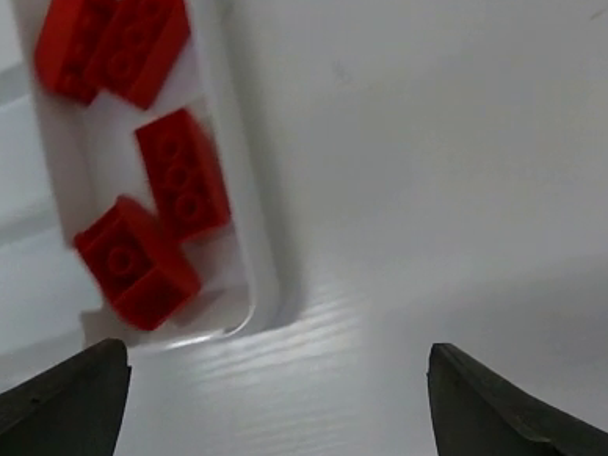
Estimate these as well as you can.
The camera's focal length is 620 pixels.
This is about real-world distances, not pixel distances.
The segment joining pixel (334, 345) and pixel (535, 97) has a length of 15 centimetres.
The segment joining pixel (412, 295) and pixel (108, 188) has a length of 17 centimetres.
The segment joining pixel (448, 362) and pixel (58, 187) has a length of 25 centimetres.
